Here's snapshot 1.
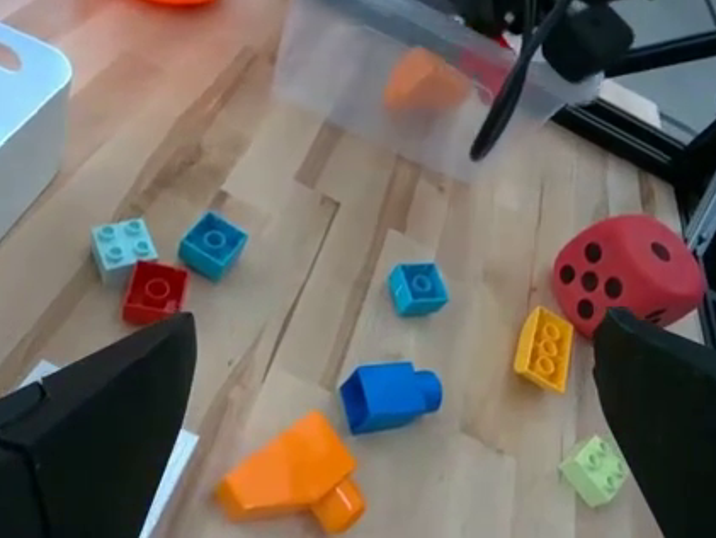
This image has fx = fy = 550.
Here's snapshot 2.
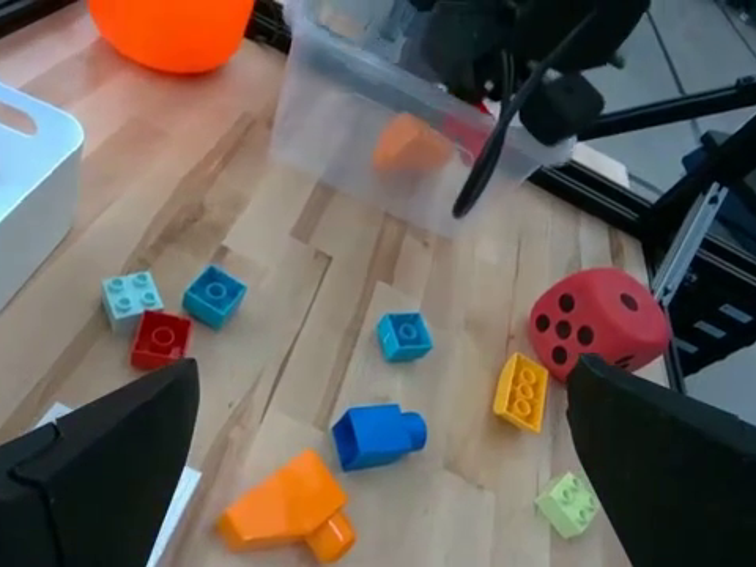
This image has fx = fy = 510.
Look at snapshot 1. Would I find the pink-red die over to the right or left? right
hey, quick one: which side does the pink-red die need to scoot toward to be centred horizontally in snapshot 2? left
